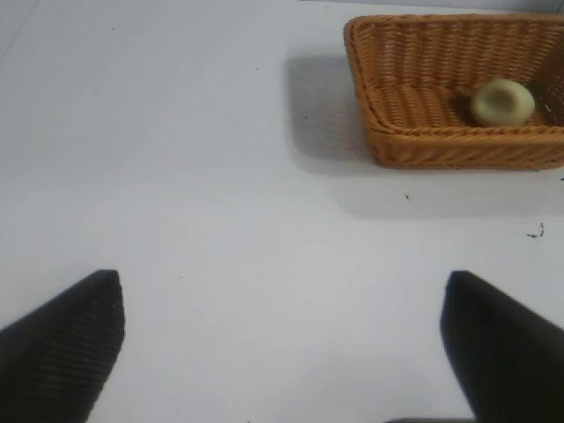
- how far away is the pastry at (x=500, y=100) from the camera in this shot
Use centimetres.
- 44.2 centimetres
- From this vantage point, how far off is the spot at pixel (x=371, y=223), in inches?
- 15.7 inches
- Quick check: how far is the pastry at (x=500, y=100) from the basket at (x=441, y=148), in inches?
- 4.3 inches
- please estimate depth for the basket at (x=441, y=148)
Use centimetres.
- 38.6 centimetres
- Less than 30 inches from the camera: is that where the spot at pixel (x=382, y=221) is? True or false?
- true
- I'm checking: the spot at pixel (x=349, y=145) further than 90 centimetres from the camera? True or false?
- false
